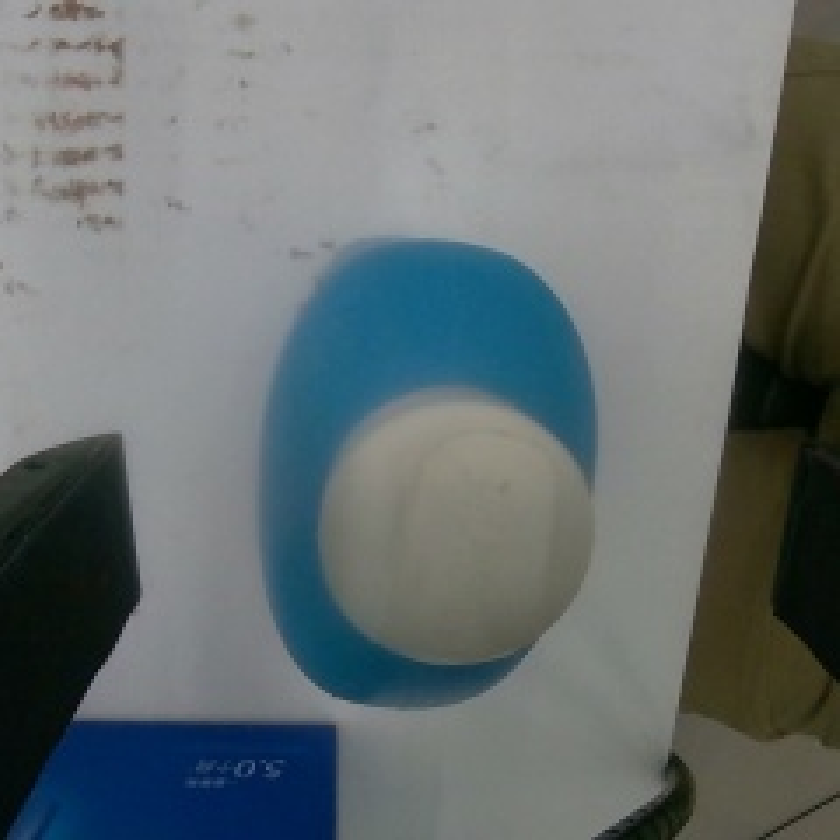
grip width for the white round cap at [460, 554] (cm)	3
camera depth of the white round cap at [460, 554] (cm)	8
